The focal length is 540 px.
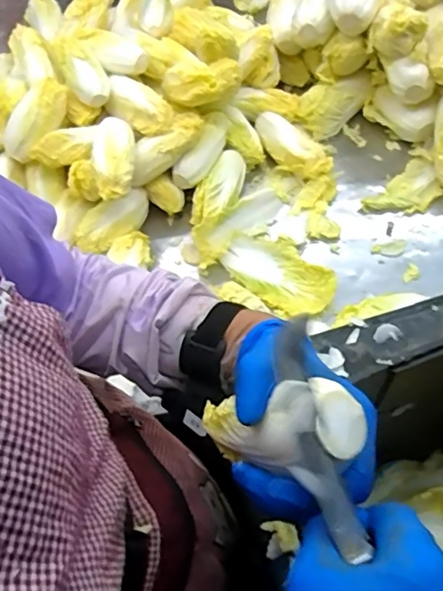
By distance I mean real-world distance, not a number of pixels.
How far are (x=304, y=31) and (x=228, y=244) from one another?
0.37m

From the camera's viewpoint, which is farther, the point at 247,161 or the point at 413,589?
the point at 247,161

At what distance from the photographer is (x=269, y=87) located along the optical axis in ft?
2.96

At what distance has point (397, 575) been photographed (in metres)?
0.22

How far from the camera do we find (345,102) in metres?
0.89

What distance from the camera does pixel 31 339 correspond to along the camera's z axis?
26.7 centimetres

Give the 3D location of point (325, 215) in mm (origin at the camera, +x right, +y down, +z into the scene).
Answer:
(156, -121, 801)

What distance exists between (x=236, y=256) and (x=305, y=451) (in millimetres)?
537

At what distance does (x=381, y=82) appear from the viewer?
2.938ft

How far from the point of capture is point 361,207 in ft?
2.66

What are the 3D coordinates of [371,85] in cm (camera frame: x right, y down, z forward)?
(26.0, -36.3, 90.6)

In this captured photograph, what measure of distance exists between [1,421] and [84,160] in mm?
594

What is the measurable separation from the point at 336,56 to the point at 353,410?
0.75m

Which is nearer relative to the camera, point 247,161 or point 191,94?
point 191,94

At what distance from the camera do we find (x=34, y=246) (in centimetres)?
38.8

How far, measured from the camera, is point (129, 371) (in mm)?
423

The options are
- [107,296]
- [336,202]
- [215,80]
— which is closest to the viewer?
[107,296]

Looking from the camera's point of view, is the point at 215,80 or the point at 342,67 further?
the point at 342,67

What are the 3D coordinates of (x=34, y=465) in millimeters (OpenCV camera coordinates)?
(-80, 73, 237)

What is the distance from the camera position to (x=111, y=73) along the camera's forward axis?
2.612 ft

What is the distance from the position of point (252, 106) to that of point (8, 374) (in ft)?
2.50

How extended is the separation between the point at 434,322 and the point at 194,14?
0.64 metres

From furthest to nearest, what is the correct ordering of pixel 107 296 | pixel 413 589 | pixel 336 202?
1. pixel 336 202
2. pixel 107 296
3. pixel 413 589
